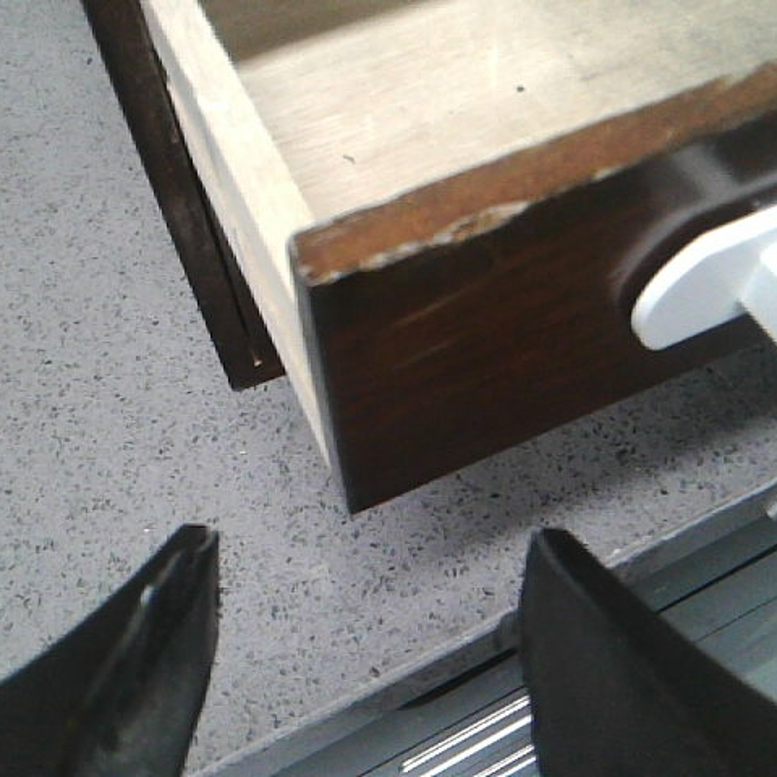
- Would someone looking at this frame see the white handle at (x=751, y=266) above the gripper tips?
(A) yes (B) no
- (A) yes
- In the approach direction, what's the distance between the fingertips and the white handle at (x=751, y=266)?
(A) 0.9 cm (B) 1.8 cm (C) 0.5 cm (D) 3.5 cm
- (D) 3.5 cm
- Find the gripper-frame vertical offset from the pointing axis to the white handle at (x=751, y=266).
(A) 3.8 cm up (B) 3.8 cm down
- (A) 3.8 cm up
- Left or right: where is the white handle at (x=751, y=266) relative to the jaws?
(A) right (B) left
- (A) right
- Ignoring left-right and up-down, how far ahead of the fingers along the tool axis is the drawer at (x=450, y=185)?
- 0.9 cm.
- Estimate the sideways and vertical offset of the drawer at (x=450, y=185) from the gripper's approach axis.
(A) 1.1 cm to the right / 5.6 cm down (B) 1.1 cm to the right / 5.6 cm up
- (B) 1.1 cm to the right / 5.6 cm up
